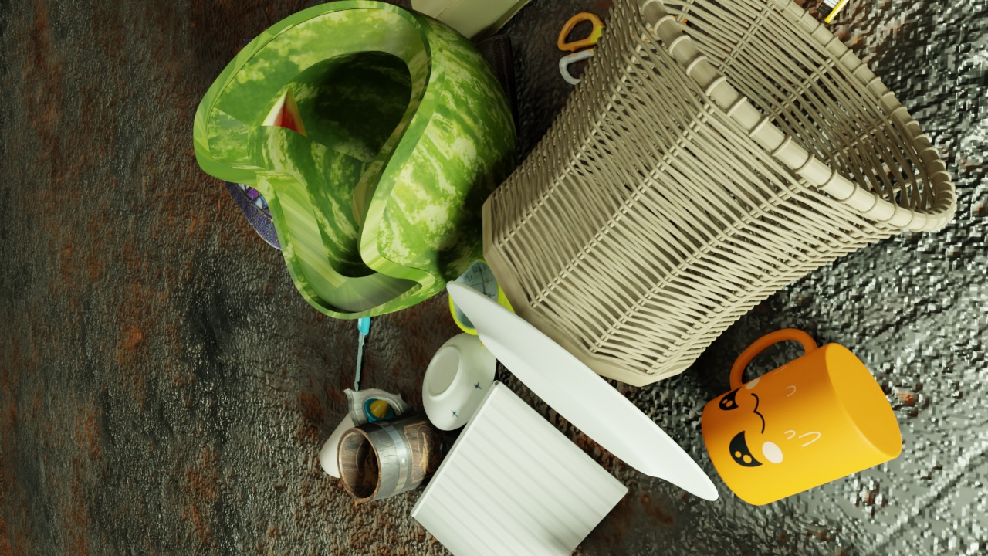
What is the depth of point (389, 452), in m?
0.697
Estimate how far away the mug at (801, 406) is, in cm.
48.2
